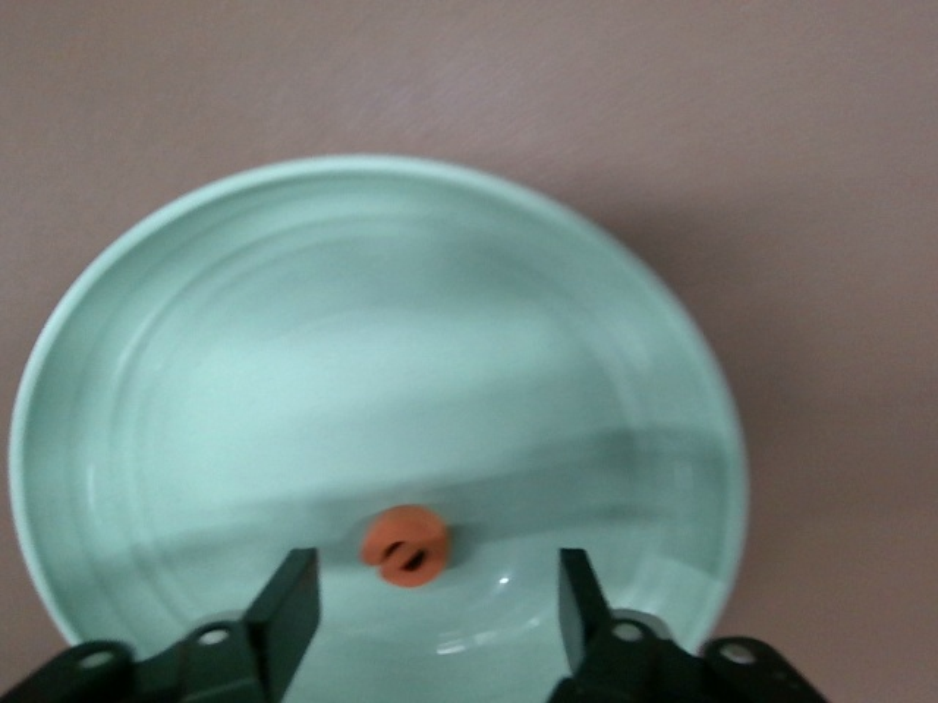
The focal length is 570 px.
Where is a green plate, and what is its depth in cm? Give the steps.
Location: (293, 322)
Edge pixels: (10, 429), (739, 429)
Size in pixels = 739 − 10 = 729 px
Actual size ≈ 18.5 cm
Distance = focal length × actual size ÷ size in pixels = 570 × 18.5 ÷ 729 = 14.5 cm
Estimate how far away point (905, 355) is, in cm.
16.7
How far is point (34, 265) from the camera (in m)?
0.160
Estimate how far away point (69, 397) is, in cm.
14.7
